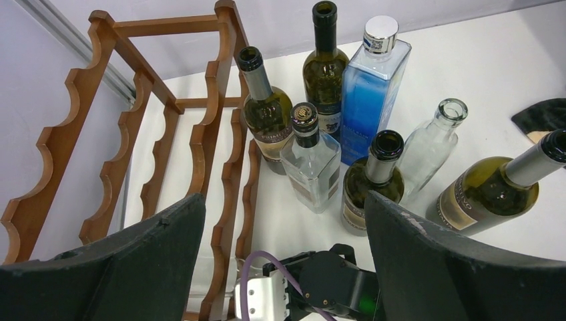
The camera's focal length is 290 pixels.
can u tell if the blue bottle at (x=374, y=70) is left or right of gripper
right
Would the gripper still be short of the black cap at (x=388, y=145) after advancing 45 mm in the direction it points?
yep
How far should I advance the hand so its fingertips are level with the blue bottle at (x=374, y=70) (mm)? Number only.
200
my fingertips and the dark green wine bottle at (x=372, y=174), less than 120 mm apart?
nope
